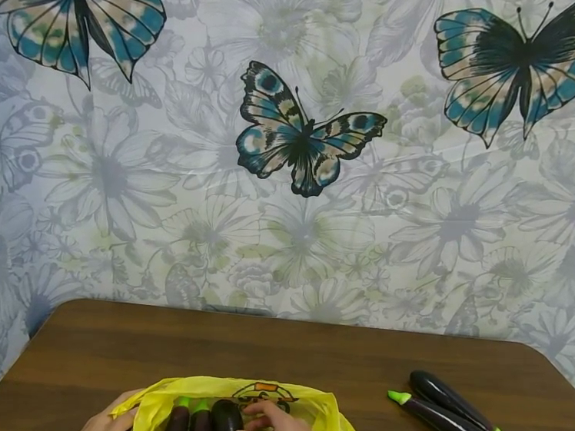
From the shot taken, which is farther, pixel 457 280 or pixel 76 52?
pixel 457 280

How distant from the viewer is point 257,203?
63.2 centimetres

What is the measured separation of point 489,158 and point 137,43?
0.553m

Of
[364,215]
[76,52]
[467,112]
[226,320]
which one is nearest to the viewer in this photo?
[76,52]

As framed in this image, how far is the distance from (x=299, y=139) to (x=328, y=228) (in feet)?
0.610

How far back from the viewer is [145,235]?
607 millimetres

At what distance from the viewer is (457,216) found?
2.102ft

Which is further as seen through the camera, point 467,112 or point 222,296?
point 222,296

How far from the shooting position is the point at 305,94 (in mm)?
540

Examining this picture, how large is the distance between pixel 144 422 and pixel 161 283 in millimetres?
308

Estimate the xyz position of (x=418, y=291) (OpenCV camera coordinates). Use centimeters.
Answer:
(25.2, 16.6, 71.1)

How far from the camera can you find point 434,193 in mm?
608

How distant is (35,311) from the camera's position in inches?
23.35

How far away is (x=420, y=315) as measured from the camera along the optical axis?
75.2 centimetres

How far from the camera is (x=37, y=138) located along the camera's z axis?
514 millimetres

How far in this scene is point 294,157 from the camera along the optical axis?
58.5cm

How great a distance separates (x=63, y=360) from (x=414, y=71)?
731 millimetres

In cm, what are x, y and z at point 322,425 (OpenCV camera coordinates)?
(5.0, 33.6, 49.9)

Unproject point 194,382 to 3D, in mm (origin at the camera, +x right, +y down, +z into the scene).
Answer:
(-126, 251, 458)

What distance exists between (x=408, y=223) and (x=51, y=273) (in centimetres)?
65.4

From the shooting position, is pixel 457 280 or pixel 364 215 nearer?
pixel 364 215

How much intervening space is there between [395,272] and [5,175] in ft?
2.194

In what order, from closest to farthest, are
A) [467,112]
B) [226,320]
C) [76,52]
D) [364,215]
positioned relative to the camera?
[76,52]
[467,112]
[364,215]
[226,320]
